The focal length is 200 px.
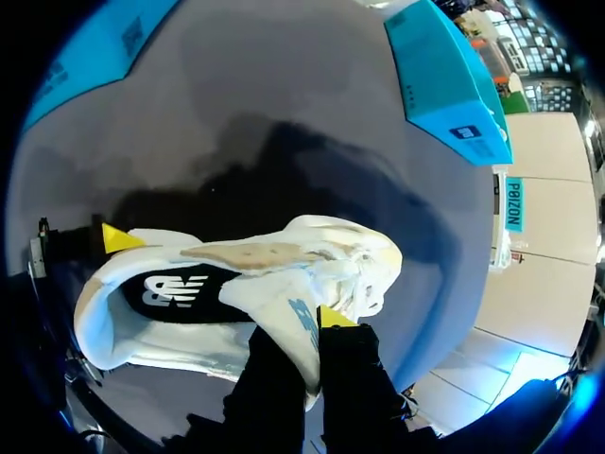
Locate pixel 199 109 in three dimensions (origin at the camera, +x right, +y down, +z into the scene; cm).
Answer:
(-11.3, -12.1, 14.4)

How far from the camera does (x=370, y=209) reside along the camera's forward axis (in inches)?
9.69

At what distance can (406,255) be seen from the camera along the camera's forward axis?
0.290 metres

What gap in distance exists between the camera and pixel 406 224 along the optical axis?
0.284m

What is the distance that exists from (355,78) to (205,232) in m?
0.276

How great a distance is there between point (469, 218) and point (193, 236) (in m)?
0.588

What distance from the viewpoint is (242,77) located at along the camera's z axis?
15.6cm

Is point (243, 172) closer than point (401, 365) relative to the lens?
Yes

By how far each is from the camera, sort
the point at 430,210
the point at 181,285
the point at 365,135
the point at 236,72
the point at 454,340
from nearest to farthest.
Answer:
the point at 181,285 < the point at 236,72 < the point at 365,135 < the point at 430,210 < the point at 454,340

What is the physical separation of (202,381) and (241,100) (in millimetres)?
327

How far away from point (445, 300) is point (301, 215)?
42.6cm

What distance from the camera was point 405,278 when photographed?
29.7cm

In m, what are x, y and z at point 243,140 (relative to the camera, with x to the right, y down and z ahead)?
(-0.070, -0.089, 0.170)

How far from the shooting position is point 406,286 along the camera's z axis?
303 millimetres

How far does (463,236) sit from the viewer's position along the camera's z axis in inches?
15.95

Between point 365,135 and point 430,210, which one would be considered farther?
point 430,210

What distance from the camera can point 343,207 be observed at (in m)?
0.228

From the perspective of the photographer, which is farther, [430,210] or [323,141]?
[430,210]

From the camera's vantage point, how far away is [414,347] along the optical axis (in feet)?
1.163

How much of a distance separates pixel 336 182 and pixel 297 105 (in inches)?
3.93

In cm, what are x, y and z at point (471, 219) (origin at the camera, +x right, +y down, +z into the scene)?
(43.0, -3.5, 42.5)

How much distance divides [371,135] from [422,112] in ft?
0.359

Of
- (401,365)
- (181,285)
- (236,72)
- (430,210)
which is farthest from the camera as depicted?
(401,365)
